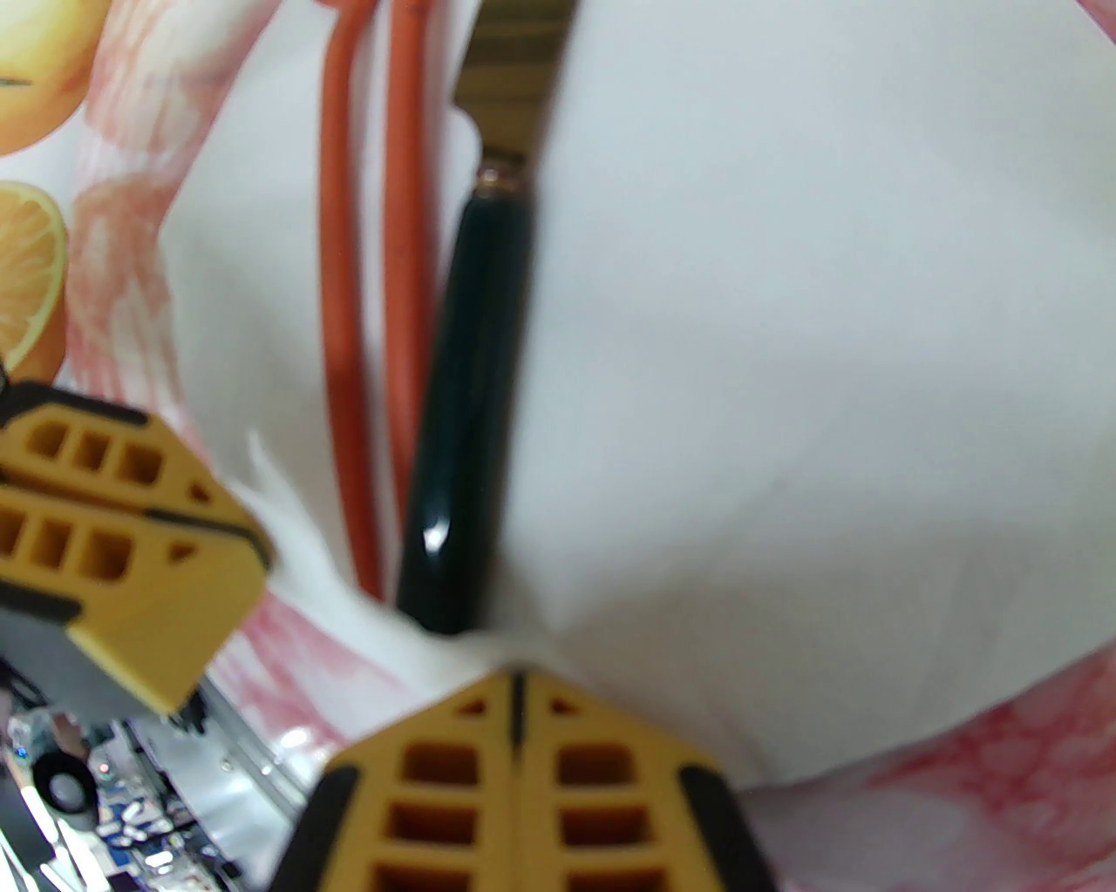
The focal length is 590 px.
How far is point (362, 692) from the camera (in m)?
0.133
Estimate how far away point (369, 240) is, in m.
0.099
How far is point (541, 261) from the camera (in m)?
0.078
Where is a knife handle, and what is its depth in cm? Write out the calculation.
Pixel: (471, 349)
Edges: (427, 386), (511, 398)
Apparent size = sqrt((511 - 427)^2 + (398 - 386)^2) = 85 px
Real size: about 1.2 cm
Depth = focal length * real size / apparent size = 590 * 1.2 / 85 = 8.3 cm
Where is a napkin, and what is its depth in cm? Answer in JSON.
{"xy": [785, 349], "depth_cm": 6.0}
